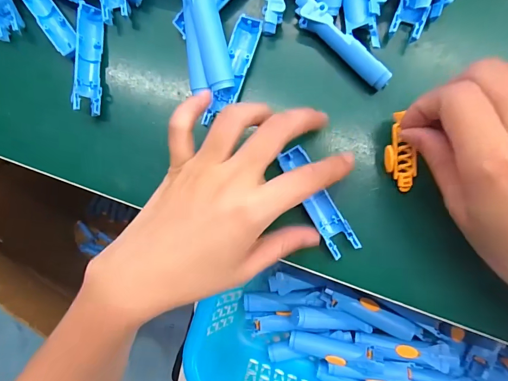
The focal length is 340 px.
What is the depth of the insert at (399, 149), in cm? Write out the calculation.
Opposite edges: (402, 110), (402, 193)
Actual size ~ 5.1 cm
Size in pixels = 193 - 110 = 83 px
Depth = focal length * actual size / size in pixels = 340 * 5.1 / 83 = 20.9 cm
